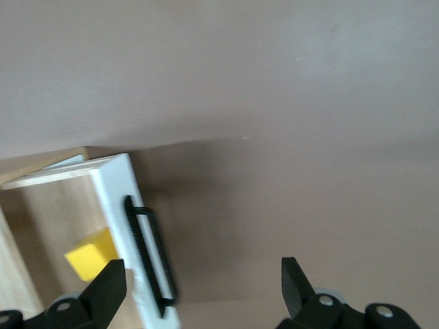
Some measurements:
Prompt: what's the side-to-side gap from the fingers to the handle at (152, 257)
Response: My estimate is 3.4 inches to the left.

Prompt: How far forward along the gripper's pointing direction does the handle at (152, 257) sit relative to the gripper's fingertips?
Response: About 8.1 inches.

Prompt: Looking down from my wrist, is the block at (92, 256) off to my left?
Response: yep

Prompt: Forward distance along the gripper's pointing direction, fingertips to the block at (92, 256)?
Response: Estimated 8.0 inches.

